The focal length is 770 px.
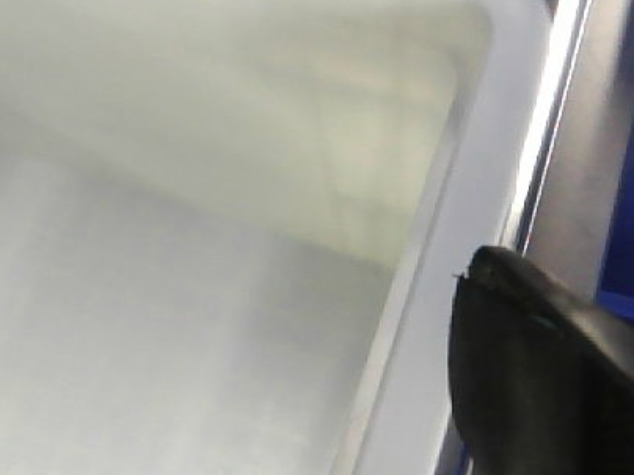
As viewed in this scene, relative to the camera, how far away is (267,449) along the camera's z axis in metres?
0.37

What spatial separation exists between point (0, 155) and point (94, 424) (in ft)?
0.51

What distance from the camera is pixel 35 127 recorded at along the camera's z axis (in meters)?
0.36

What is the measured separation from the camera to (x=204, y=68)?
0.25m

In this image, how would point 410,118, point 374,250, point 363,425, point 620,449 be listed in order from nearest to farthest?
point 620,449 < point 363,425 < point 410,118 < point 374,250

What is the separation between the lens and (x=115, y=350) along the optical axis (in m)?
0.38

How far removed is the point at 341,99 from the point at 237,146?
0.07 m

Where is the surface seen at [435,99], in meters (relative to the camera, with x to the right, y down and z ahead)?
(0.033, -0.038, 0.216)

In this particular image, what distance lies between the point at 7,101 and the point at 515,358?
0.955 feet

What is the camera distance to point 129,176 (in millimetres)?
379

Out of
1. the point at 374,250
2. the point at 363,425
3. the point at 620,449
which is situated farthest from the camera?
the point at 374,250

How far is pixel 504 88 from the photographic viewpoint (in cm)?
17.6

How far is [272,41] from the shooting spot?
0.727 feet

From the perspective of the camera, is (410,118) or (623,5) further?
(623,5)

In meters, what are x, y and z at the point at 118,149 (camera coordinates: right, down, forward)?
(-0.088, -0.039, 0.346)

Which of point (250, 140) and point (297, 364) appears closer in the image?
point (250, 140)

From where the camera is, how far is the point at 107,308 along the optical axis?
1.294 ft

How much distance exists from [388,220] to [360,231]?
0.085 feet

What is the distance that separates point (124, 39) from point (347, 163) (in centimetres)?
8.5

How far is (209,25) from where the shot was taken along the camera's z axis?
225 mm

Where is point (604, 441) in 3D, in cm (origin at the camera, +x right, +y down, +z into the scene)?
(3.2, 2.3, 8.6)

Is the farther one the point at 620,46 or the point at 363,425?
the point at 620,46
